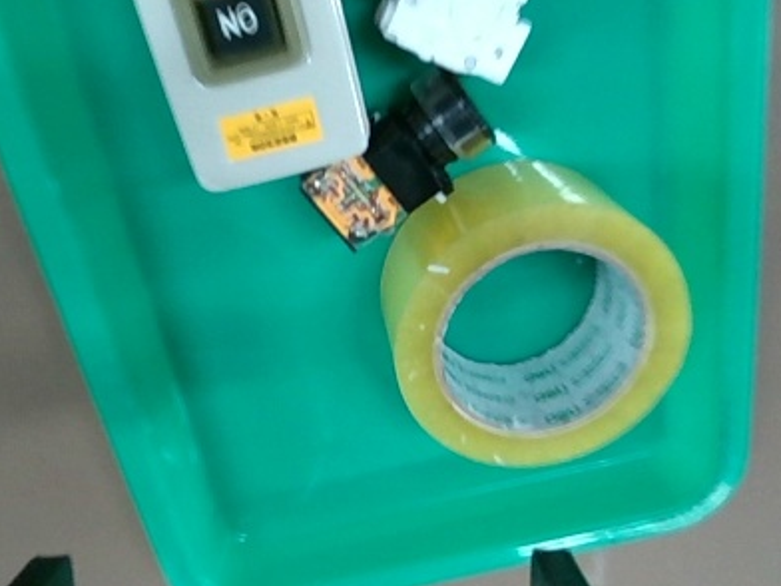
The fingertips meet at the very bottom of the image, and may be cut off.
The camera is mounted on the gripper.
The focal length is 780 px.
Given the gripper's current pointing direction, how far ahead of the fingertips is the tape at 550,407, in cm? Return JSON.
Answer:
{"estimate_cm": 14.8}
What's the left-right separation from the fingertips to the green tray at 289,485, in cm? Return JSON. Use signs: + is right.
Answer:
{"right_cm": -2.0}
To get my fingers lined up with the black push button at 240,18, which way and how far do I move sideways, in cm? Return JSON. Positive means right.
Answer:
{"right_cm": -2.3}
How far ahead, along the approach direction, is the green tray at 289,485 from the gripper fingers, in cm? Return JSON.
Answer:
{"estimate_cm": 18.9}
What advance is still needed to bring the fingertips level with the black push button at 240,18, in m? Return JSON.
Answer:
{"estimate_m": 0.068}
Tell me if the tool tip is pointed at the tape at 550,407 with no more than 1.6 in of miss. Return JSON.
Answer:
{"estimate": false}
